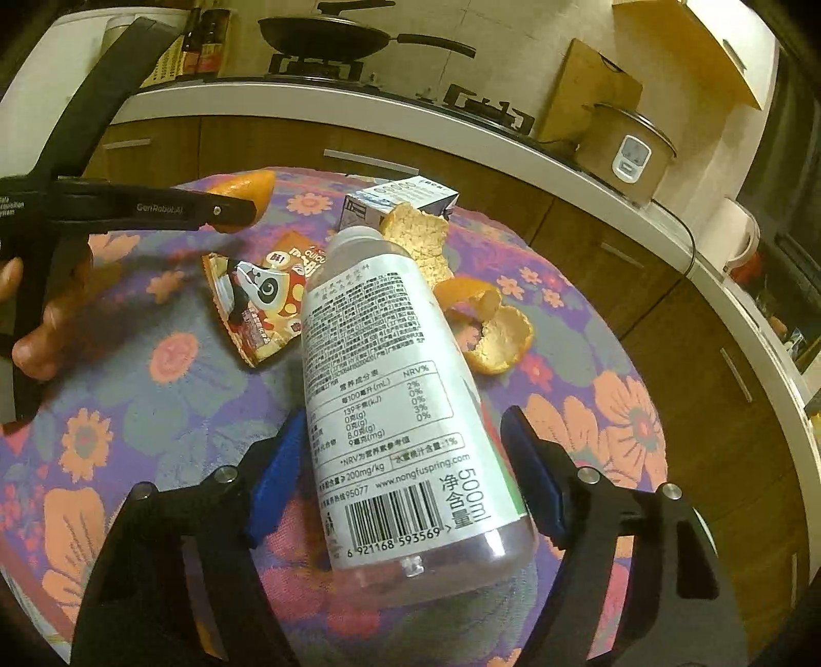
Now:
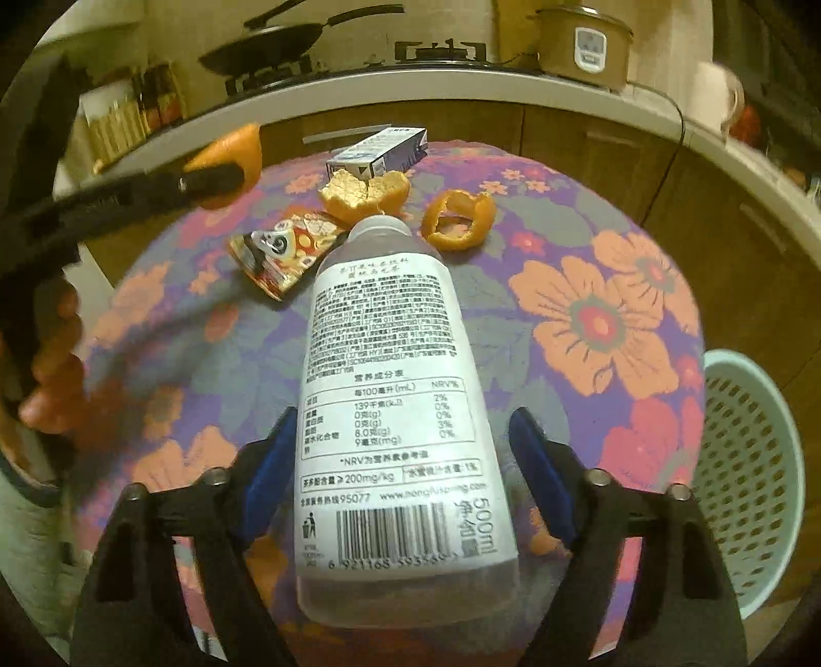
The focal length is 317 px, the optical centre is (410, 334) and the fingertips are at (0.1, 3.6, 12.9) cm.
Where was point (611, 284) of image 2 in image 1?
[604, 437]
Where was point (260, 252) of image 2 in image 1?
[243, 294]
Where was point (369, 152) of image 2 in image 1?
[396, 202]
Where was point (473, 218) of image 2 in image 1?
[484, 322]
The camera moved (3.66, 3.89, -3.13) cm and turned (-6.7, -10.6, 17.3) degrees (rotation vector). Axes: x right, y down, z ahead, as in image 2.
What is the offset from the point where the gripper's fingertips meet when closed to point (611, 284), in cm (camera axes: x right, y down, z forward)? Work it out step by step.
Match in image 1: (604, 437)
Lens distortion: too large to triangulate
Estimated depth ~ 18.8 cm
Right of the camera ~ 14.2 cm
Down from the camera ~ -3.5 cm
From the fingertips = (right, down, depth) - fingertips = (14.2, -3.5, 18.8) - (0.1, 3.6, 12.9) = (14.1, -7.1, 5.9) cm
Would closing now pinch that exact spot? no
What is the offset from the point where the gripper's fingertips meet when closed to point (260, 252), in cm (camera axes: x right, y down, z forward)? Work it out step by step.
Match in image 1: (243, 294)
Lens distortion: too large to triangulate
Estimated depth ~ 19.6 cm
Right of the camera ~ -10.3 cm
Down from the camera ~ -5.6 cm
From the fingertips = (right, down, depth) - fingertips = (-10.3, -5.6, 19.6) - (0.1, 3.6, 12.9) = (-10.4, -9.2, 6.7) cm
Would closing now pinch that exact spot? no
